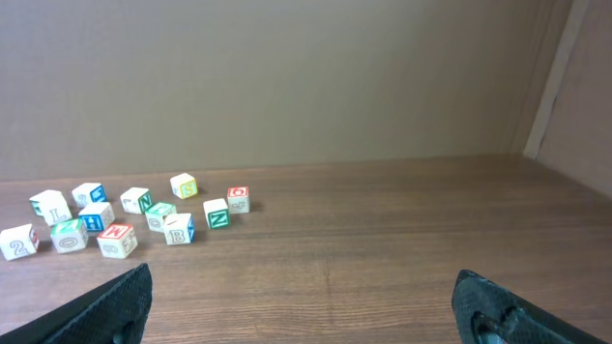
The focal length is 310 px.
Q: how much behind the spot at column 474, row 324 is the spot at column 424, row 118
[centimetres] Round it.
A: 54 cm.
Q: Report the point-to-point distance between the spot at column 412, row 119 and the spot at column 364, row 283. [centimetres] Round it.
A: 39 cm.
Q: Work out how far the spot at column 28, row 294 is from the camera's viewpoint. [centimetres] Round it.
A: 34 cm.
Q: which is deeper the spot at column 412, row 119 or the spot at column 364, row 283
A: The spot at column 412, row 119.
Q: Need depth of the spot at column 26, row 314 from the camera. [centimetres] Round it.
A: 31 cm.
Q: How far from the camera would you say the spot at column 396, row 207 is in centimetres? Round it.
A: 49 cm.
